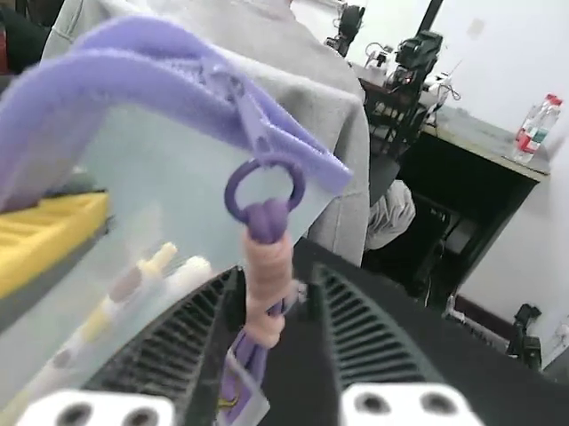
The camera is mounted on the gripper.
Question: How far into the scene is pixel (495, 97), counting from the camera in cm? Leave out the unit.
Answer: 159.1

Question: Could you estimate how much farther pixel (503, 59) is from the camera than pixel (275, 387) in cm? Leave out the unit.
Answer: 126.6

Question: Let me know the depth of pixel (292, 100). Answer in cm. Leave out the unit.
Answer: 54.4

